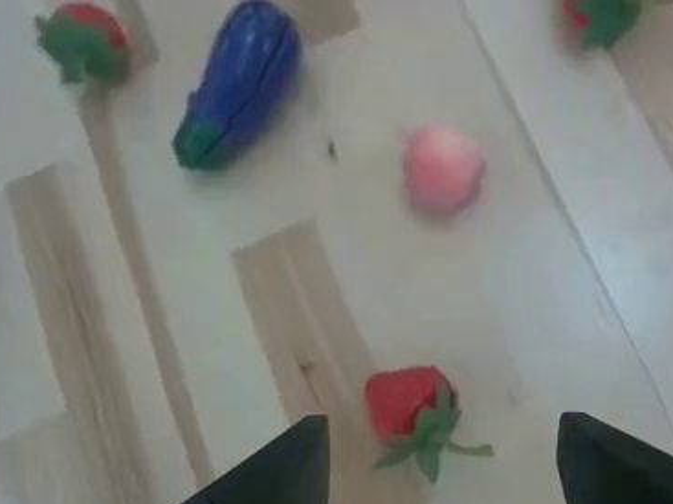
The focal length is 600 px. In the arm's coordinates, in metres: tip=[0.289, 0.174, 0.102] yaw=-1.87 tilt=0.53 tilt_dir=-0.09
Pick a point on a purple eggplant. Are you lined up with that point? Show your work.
Purple eggplant: pixel (250, 72)
Going straight down, the gripper lands at: (456, 431)
Gap right in the image ≈ -0.079 m
Gap up in the image ≈ 0.141 m
Image right, in the arm's axes = (cos(yaw), sin(yaw)) = (cos(-1.87), sin(-1.87)) = (-0.295, -0.956)
Image up, in the arm's axes = (-sin(yaw), cos(yaw)) = (0.956, -0.295)
Move = gap right × image right + gap up × image up = -0.079 × (-0.295, -0.956) + 0.141 × (0.956, -0.295) = (0.158, 0.034) m
Goal = tip + move = (0.289, 0.174) + (0.158, 0.034) = (0.447, 0.208) m
Distance to move = √(0.158² + 0.034²) = 0.162 m
Lined up (within 0.02 m)? 0.162 ≥ 0.02, so no
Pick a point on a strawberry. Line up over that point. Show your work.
Strawberry: pixel (409, 393)
Going straight down, the gripper lands at: (456, 431)
Gap right in the image ≈ -0.016 m
Gap up in the image ≈ 0.014 m
Image right, in the arm's axes = (cos(yaw), sin(yaw)) = (cos(-1.87), sin(-1.87)) = (-0.295, -0.956)
Image up, in the arm's axes = (-sin(yaw), cos(yaw)) = (0.956, -0.295)
Move = gap right × image right + gap up × image up = -0.016 × (-0.295, -0.956) + 0.014 × (0.956, -0.295) = (0.018, 0.011) m
Goal = tip + move = (0.289, 0.174) + (0.018, 0.011) = (0.307, 0.185) m
Distance to move = √(0.018² + 0.011²) = 0.021 m
Lined up before moving (within 0.02 m)? 0.021 ≥ 0.02, so no
